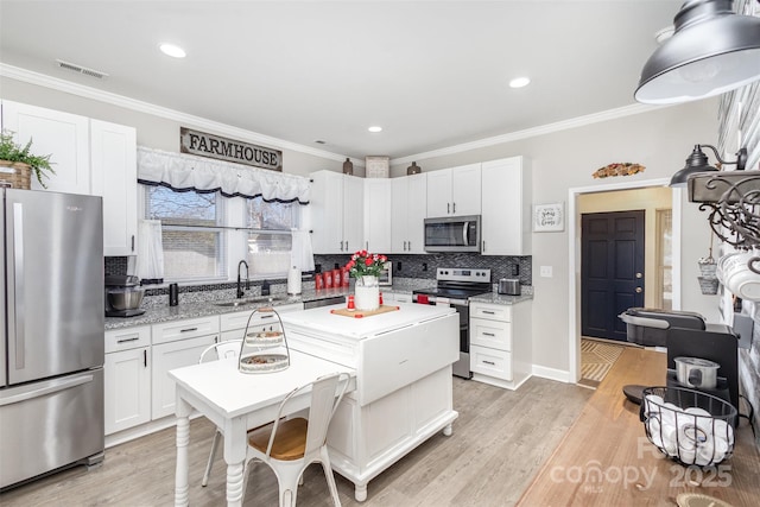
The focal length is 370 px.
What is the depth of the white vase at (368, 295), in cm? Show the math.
Opposite edges: (367, 275), (367, 311)
Real size ≈ 25.8 cm
Size in pixels = 311 − 275 = 36 px
Depth = focal length × real size ÷ size in pixels = 370 × 25.8 ÷ 36 = 265.2 cm
